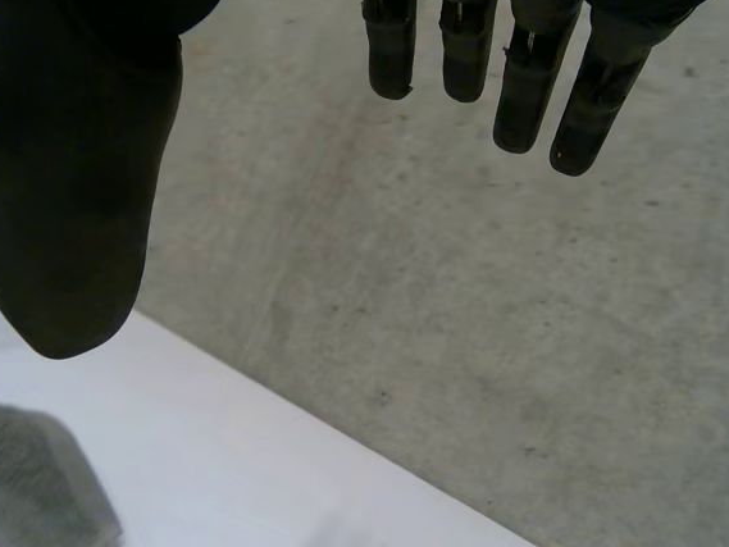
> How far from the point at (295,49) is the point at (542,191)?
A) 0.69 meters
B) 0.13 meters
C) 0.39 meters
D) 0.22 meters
C
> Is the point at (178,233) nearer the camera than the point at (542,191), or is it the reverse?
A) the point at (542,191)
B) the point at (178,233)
A
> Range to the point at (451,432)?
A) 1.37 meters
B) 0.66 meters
B
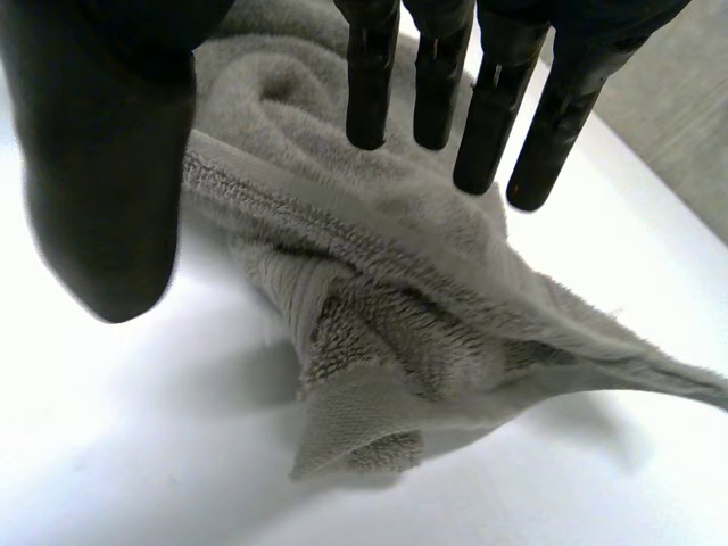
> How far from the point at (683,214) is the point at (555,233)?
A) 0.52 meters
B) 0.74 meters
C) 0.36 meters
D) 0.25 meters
D
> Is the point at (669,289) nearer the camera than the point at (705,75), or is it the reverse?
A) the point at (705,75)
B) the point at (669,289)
B
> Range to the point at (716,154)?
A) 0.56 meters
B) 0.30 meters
A
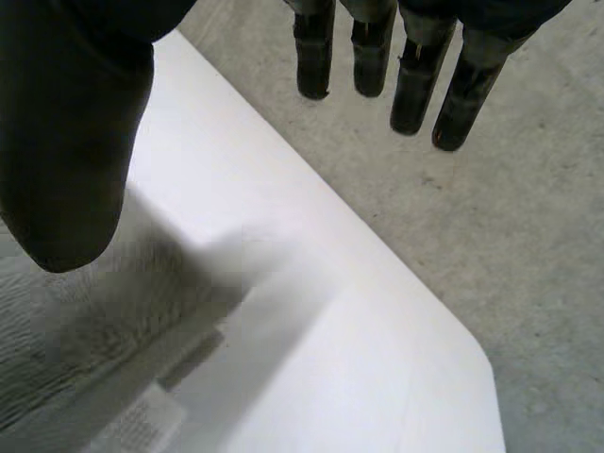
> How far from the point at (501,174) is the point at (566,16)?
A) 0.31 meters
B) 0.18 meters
B
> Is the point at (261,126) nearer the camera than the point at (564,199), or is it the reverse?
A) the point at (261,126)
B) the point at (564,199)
B
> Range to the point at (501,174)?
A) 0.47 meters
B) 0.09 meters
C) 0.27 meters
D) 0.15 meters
A
